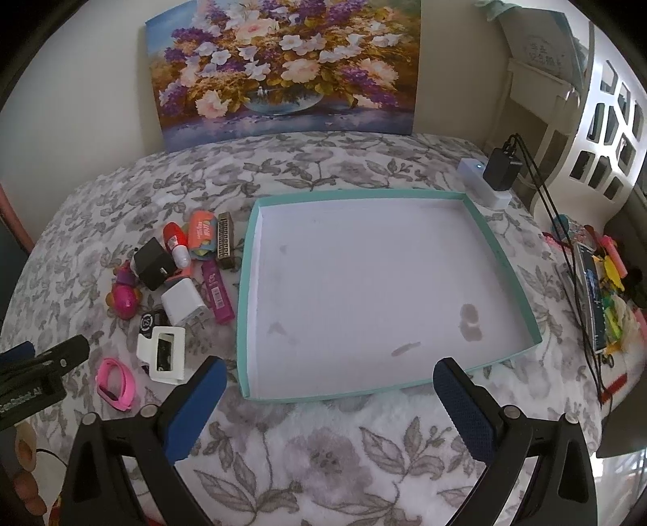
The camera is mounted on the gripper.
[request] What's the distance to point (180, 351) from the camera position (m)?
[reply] Roughly 0.19 metres
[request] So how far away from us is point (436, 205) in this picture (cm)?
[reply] Roughly 32 centimetres
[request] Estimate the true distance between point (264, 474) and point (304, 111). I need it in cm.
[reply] Roughly 59 centimetres
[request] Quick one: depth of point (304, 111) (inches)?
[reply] Roughly 17 inches
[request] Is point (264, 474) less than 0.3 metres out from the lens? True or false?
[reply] True
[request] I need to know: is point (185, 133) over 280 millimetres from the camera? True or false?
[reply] True
